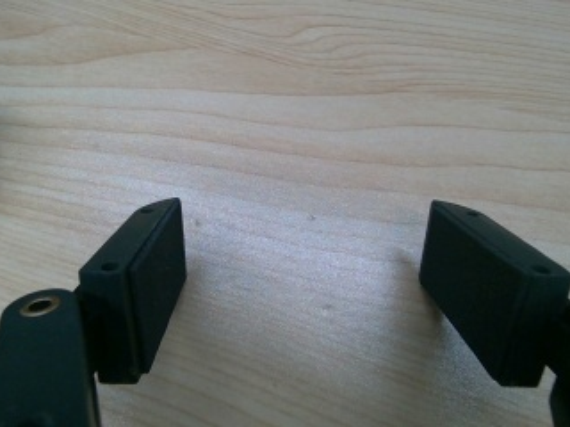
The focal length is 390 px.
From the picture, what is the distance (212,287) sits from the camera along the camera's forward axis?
0.343 ft

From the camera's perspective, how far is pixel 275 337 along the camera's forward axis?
99mm

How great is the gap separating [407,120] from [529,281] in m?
0.084

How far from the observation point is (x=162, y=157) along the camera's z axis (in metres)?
0.124

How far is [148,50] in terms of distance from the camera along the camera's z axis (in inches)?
5.81

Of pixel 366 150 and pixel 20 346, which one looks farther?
pixel 366 150

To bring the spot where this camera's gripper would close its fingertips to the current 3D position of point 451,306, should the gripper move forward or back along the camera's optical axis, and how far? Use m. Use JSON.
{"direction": "back", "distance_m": 0.030}

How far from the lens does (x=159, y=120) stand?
13.1 cm

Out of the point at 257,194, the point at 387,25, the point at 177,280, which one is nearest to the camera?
the point at 177,280

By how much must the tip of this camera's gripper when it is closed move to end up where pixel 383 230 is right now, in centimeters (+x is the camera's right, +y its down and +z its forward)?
(2.4, -0.1, 0.2)

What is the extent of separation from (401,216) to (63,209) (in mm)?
102

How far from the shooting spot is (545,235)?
117 millimetres

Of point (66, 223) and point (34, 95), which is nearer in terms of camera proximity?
point (66, 223)

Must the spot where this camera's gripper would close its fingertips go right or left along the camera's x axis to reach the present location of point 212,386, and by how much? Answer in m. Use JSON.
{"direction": "left", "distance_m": 0.022}

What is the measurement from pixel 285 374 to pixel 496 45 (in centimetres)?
14.9

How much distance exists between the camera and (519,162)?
0.129m

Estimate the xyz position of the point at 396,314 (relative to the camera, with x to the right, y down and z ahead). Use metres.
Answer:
(0.029, 0.027, 0.103)

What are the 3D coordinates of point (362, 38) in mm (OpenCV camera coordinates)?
(31, -70, 155)

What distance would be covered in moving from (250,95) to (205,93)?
1.6cm

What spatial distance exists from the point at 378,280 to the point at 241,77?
3.45 inches

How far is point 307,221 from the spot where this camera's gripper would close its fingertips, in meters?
0.005

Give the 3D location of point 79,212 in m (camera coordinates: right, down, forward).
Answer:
(-0.062, 0.000, 0.114)

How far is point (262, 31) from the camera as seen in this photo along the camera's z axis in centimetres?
15.5

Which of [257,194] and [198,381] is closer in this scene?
[198,381]

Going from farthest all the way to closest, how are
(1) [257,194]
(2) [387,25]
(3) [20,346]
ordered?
(2) [387,25] > (1) [257,194] > (3) [20,346]

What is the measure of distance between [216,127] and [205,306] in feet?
0.201

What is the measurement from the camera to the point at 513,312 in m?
0.066
